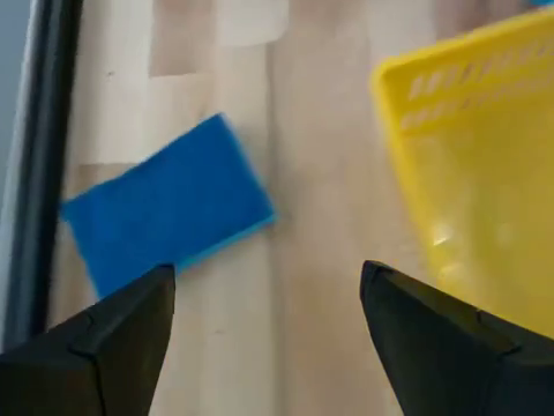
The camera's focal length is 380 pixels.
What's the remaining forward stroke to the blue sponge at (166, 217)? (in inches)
3.1 inches
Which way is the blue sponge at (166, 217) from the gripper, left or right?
left
